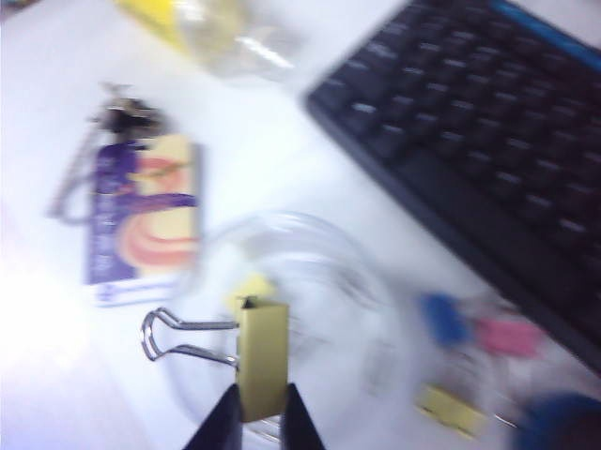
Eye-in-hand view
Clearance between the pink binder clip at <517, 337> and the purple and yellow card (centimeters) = 16.2
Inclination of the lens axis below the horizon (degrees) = 65
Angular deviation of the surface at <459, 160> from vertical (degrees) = 84
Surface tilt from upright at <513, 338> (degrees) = 73
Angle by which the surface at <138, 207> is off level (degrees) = 3
